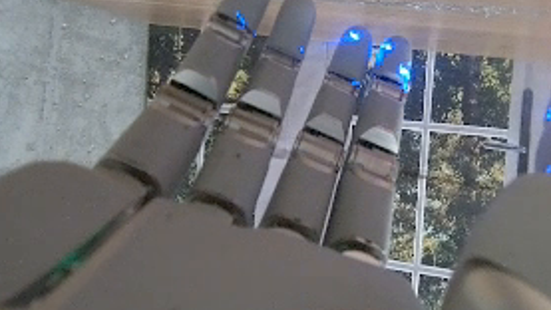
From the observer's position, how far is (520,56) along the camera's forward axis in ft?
1.744

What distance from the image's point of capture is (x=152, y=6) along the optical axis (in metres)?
0.610

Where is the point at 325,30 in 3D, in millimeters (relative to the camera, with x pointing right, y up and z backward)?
(70, 155, -585)

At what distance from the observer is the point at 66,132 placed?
2.308 feet

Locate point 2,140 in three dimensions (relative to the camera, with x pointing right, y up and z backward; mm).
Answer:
(-329, 20, -625)

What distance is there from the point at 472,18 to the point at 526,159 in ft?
0.885

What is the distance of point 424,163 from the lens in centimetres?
62.7

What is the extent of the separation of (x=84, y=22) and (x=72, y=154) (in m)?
0.179

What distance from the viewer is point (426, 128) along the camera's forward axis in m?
0.623

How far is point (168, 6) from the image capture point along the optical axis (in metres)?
0.592

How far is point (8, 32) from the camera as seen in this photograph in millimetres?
604

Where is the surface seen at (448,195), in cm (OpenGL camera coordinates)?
(25.3, -5.5, -61.5)

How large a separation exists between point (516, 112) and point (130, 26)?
619mm

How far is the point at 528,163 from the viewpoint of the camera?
56.5cm

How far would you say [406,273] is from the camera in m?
0.648
